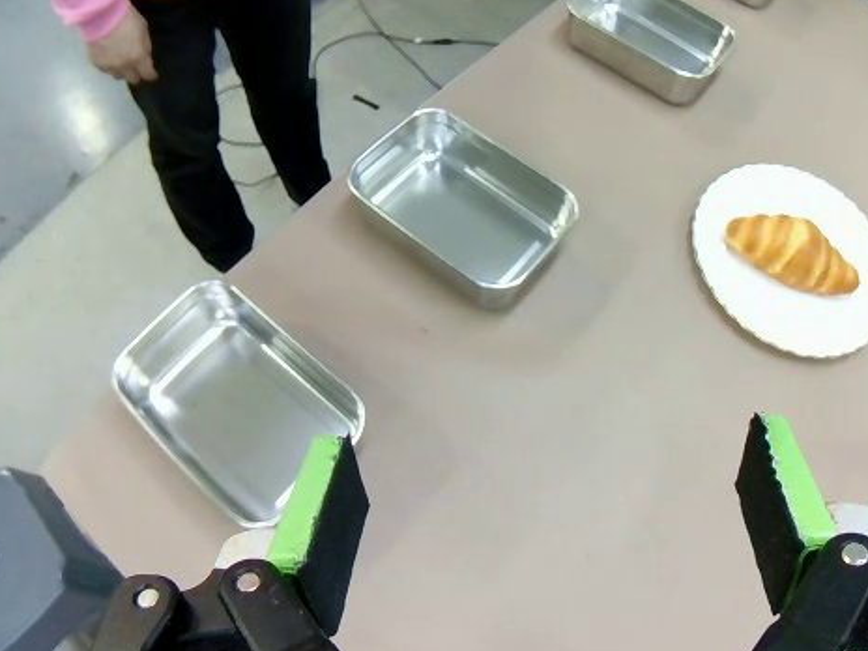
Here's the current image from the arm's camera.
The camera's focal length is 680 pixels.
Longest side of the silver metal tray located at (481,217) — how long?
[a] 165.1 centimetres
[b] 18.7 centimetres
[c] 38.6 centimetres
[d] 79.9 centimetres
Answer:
[b] 18.7 centimetres
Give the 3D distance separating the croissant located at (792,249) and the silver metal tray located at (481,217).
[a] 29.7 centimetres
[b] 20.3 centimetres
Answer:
[a] 29.7 centimetres
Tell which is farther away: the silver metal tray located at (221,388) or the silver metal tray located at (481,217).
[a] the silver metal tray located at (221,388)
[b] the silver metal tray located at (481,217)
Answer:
[b] the silver metal tray located at (481,217)
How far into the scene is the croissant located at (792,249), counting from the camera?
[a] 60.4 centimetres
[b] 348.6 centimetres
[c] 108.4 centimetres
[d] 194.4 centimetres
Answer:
[a] 60.4 centimetres
